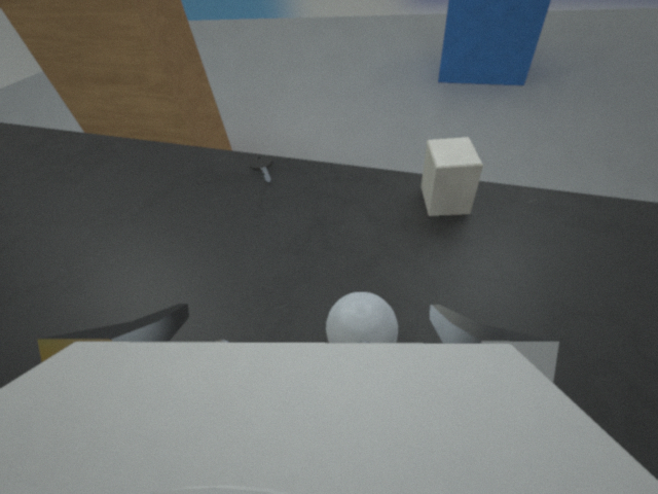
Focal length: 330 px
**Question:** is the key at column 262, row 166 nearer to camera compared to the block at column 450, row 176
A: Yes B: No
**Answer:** B

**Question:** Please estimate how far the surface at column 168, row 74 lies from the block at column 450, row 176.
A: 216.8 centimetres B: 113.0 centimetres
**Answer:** B

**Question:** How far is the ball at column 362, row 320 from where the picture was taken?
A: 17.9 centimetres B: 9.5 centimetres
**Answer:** A

